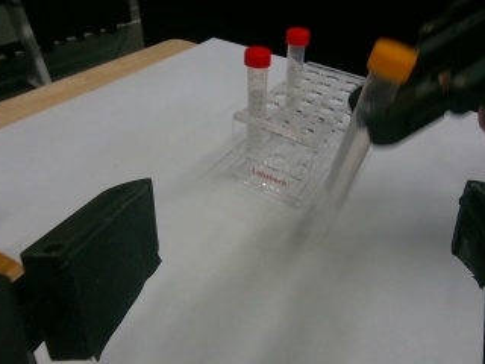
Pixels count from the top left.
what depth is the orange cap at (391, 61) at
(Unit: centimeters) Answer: Approx. 15.1 centimeters.
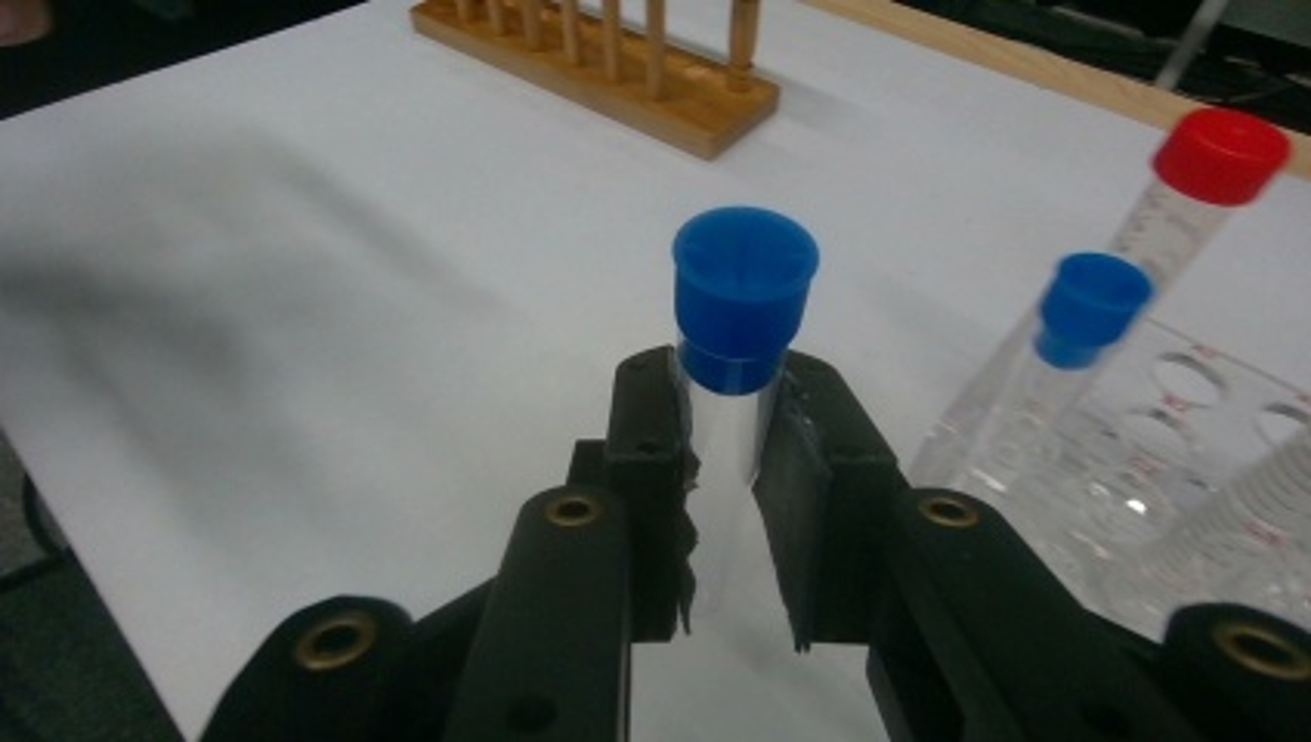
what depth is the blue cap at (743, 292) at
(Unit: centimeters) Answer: Approx. 6.1 centimeters.
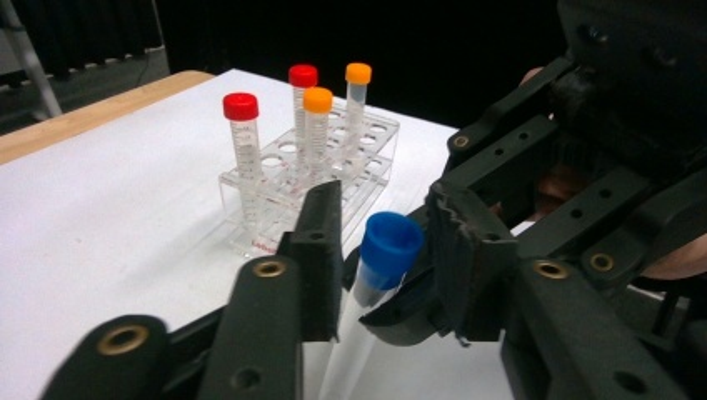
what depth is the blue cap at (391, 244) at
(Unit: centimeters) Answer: Approx. 9.6 centimeters.
